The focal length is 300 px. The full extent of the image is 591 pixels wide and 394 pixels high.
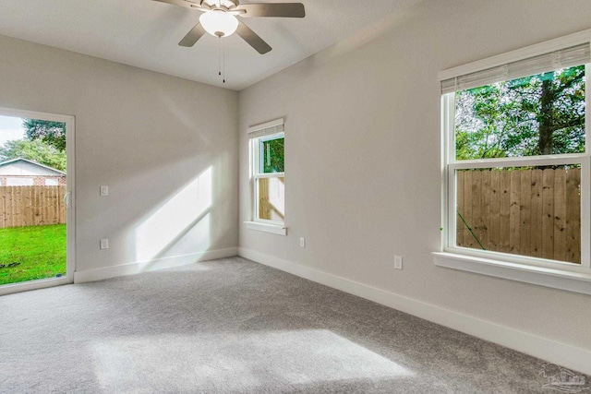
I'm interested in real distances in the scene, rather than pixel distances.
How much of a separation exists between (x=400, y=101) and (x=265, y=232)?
2558mm

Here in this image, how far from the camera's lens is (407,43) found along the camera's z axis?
2.66m

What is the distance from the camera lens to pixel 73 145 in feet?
11.4

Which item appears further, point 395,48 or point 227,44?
point 227,44

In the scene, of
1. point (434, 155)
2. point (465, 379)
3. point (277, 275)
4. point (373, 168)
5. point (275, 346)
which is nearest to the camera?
point (465, 379)

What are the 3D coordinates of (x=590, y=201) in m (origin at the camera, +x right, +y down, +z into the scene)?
(1.79, 0.03, 1.81)

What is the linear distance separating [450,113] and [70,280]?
4365mm

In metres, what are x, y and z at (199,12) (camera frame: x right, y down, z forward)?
(-0.86, -1.65, 2.68)

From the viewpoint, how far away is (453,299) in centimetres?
238

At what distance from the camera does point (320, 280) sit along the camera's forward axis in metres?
3.49

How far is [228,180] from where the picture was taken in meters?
4.86

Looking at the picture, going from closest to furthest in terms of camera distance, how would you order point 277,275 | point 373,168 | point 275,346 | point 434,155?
point 275,346, point 434,155, point 373,168, point 277,275

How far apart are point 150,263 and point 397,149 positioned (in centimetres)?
346

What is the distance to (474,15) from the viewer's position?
2248 millimetres

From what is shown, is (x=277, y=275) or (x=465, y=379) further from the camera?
(x=277, y=275)

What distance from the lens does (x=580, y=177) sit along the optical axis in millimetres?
1875

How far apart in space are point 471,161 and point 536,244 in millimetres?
725

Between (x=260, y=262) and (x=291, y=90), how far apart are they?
2459 mm

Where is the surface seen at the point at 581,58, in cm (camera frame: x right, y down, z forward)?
(173, -84, 180)

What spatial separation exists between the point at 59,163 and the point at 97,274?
4.51 feet

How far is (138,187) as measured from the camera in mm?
3961

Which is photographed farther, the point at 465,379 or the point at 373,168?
the point at 373,168

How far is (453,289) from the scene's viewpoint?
2.38 metres
